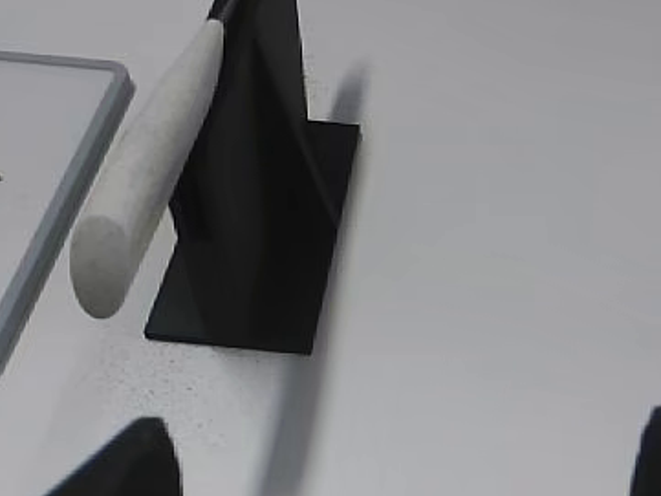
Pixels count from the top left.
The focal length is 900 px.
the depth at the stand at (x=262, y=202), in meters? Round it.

0.41 m.

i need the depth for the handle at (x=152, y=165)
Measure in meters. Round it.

0.28 m.

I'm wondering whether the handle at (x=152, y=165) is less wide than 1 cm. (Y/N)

N.

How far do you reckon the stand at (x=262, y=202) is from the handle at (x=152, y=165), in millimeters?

125 mm.

